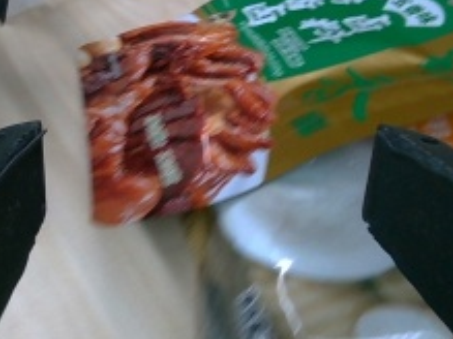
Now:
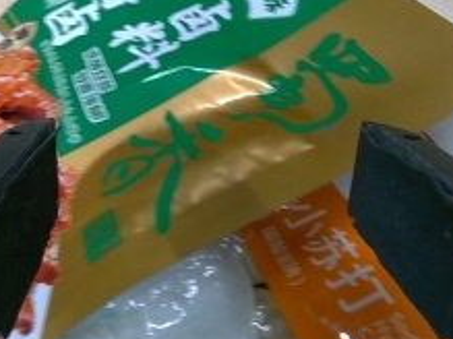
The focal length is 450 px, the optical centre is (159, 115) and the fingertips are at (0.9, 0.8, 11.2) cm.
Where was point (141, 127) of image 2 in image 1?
[328, 73]
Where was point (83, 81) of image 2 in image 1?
[282, 43]
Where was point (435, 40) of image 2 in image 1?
out of view
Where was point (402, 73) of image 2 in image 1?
out of view
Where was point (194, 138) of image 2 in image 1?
[371, 82]
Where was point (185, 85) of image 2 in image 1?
[361, 54]
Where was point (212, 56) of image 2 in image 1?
[379, 41]
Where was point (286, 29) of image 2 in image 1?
[436, 33]
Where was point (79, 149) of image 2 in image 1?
[280, 80]
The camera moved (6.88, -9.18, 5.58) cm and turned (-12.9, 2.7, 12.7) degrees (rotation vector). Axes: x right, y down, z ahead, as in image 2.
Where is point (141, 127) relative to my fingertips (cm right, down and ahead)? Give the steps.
In image 1: (328, 73)
Lens distortion: small
Without the rotation = (328, 73) rotated by (12.9, -2.7, -12.7) degrees = (288, -67)
Shift in y = -67 − 127 = -194 px
Pixels from centre = -67 − 115 = -182 px
Depth = (focal length × move down − pixels from centre × move ahead) / shift = (450 × (-9.18) − (-182) × 5.58) / (-194) = (-4131 − (-1015.56)) / (-194) = -3115.44 / (-194) = 16.1 cm
Right of the camera = (x − centre x) × depth / focal length = (141 − 159) × 16.1 / 450 = -0.6 cm
Down from the camera = (y − centre y) × depth / focal length = (127 − 115) × 16.1 / 450 = 0.4 cm
From the fingertips = (right, down, depth) − fingertips = (-0.6, 0.4, 16.1) − (0.9, 0.8, 11.2) = (-1.5, -0.4, 4.9) cm
If I closed now, would that point be between the fingertips? no
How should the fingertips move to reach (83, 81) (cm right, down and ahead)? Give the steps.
In image 1: (282, 43)
Lens distortion: small
Without the rotation = (282, 43) rotated by (12.9, -2.7, -12.7) degrees = (236, -90)
Shift in y = -90 − 81 = -171 px
Pixels from centre = -90 − 115 = -205 px
Depth = (focal length × move down − pixels from centre × move ahead) / shift = (450 × (-9.18) − (-205) × 5.58) / (-171) = (-4131 − (-1143.9)) / (-171) = -2987.1 / (-171) = 17.5 cm
Right of the camera = (x − centre x) × depth / focal length = (83 − 159) × 17.5 / 450 = -3.0 cm
Down from the camera = (y − centre y) × depth / focal length = (81 − 115) × 17.5 / 450 = -1.3 cm
From the fingertips = (right, down, depth) − fingertips = (-3.0, -1.3, 17.5) − (0.9, 0.8, 11.2) = (-3.9, -2.1, 6.3) cm
If I closed now, would that point be between the fingertips? no
